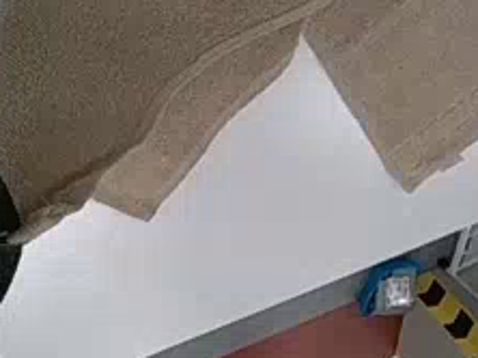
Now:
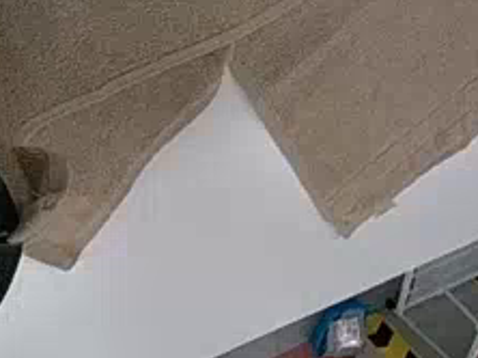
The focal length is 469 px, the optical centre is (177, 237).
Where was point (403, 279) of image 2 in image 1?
[459, 238]
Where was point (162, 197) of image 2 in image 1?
[238, 156]
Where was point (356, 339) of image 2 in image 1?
[406, 298]
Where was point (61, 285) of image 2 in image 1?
[139, 236]
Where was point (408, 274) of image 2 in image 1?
[463, 234]
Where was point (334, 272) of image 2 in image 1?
[394, 227]
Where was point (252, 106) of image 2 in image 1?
[326, 70]
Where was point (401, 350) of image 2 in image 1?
[453, 309]
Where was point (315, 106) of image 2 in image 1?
[385, 68]
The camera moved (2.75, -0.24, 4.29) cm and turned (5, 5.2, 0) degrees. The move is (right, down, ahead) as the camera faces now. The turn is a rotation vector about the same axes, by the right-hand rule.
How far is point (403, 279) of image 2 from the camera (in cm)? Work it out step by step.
Match in image 1: (459, 238)
Lens distortion: small
Corrected for the turn = (459, 238) rotated by (-5, -5.2, 0) degrees = (405, 278)
Parallax in x = 405 − 403 = 2 px, too small to triangulate
Depth ≈ 224.7 cm
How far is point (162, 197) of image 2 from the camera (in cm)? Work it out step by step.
Match in image 1: (238, 156)
Lens distortion: small
Corrected for the turn = (238, 156) rotated by (-5, -5.2, 0) degrees = (195, 198)
Parallax in x = 195 − 162 = 33 px
Pixels from centre = 195 − 177 = 18 px
Depth = (focal length × move right − pixels from centre × move ahead) / parallax = (469 × 2.75 − 18 × 4.29) / 33 = (1289.75 − 77.22) / 33 = 1212.53 / 33 = 36.7 cm
